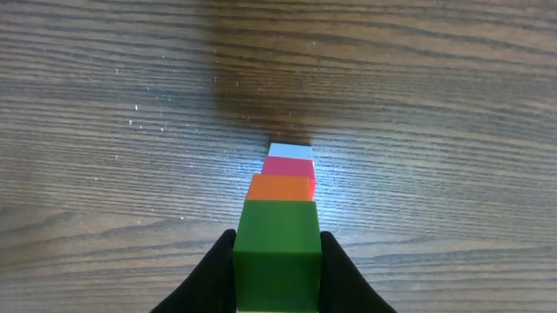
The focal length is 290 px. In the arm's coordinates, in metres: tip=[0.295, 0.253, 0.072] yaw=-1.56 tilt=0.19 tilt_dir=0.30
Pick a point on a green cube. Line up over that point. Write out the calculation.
Green cube: at (278, 230)
Where the gripper would land: (278, 246)
Gap right in the image ≈ 0.000 m
Gap up in the image ≈ 0.012 m
Image right, in the arm's axes = (cos(yaw), sin(yaw)) = (cos(-1.56), sin(-1.56)) = (0.011, -1.000)
Image up, in the arm's axes = (-sin(yaw), cos(yaw)) = (1.000, 0.011)
Move = gap right × image right + gap up × image up = 0.000 × (0.011, -1.000) + 0.012 × (1.000, 0.011) = (0.012, 0.000) m
New position = tip + move = (0.295, 0.253) + (0.012, 0.000) = (0.307, 0.253) m
Length of the move = √(0.012² + 0.000²) = 0.012 m
Lined up to begin with (within 0.02 m)? 0.012 < 0.02, so yes
